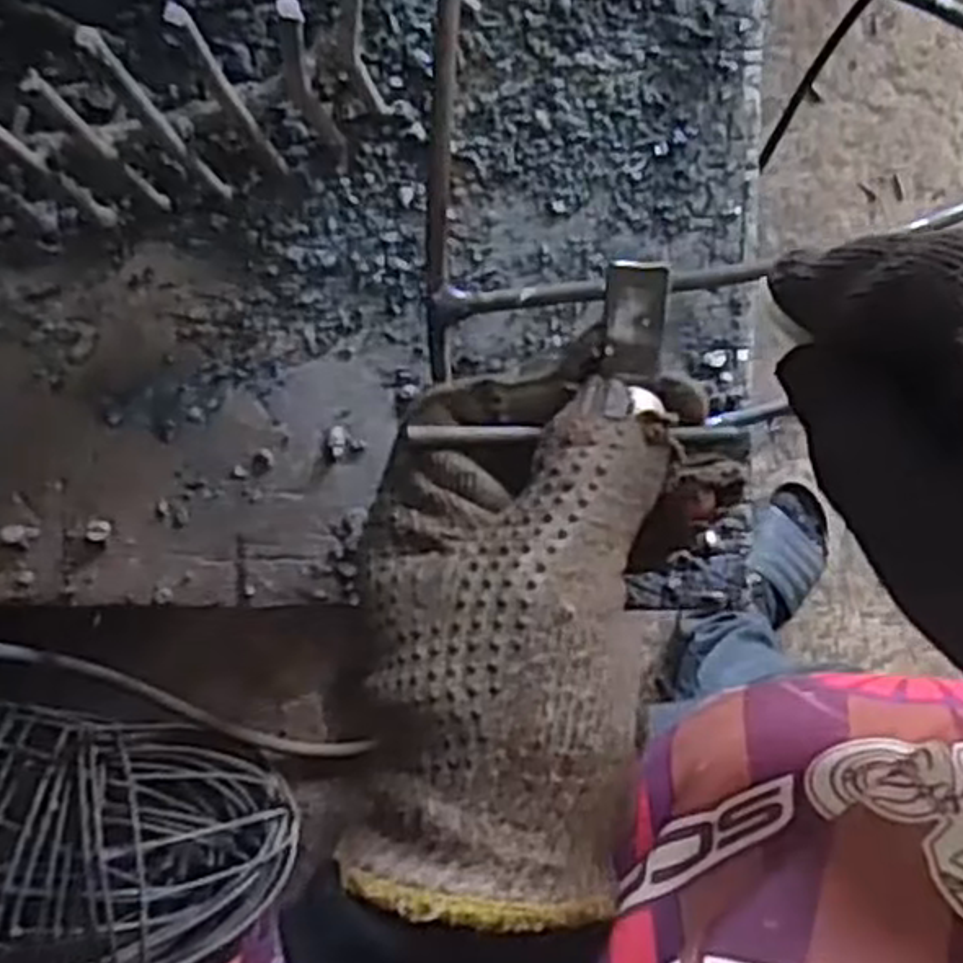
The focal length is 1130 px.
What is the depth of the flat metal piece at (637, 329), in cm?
28.3
